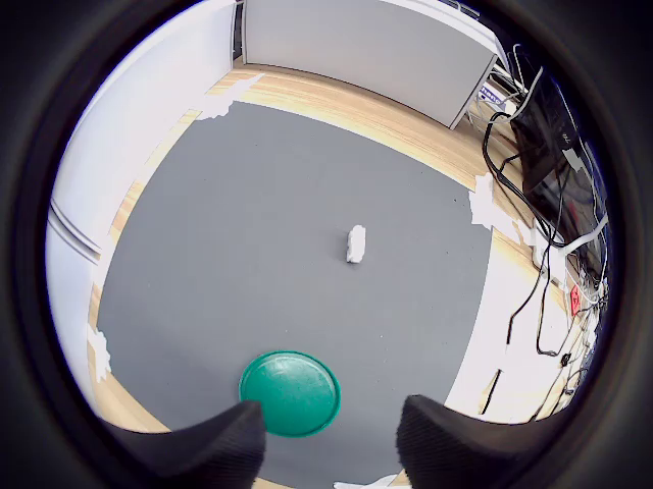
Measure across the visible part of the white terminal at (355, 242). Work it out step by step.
Physical size ≈ 3.2 cm
Opposite edges: (354, 263), (357, 225)
Size in pixels = √((357 − 354)² + (263 − 225)²) = 38 px
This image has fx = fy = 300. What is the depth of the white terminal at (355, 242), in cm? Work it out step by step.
Depth = focal length × physical size ÷ size in pixels = 300 × 3.2 ÷ 38 = 25.3 cm
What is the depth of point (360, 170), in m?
0.284
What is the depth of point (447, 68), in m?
0.226
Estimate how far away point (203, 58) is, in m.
0.241
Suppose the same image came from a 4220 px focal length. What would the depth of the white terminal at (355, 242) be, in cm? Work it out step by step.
Depth = focal length × physical size ÷ size in pixels = 4220 × 3.2 ÷ 38 = 355.4 cm
